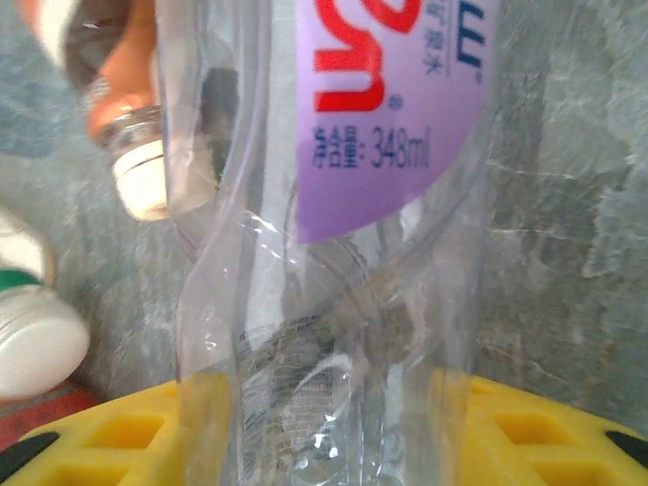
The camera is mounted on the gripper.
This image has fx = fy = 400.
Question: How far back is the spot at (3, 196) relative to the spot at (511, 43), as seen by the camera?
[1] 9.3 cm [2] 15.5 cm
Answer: [2] 15.5 cm

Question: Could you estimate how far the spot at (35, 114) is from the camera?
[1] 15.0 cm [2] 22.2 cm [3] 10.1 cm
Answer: [2] 22.2 cm

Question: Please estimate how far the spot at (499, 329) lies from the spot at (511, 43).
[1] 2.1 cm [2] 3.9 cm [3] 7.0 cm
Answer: [3] 7.0 cm

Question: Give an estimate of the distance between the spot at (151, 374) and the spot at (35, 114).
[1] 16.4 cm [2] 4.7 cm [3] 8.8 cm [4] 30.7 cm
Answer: [1] 16.4 cm

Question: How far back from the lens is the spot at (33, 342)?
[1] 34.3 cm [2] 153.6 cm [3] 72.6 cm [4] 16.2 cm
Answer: [4] 16.2 cm

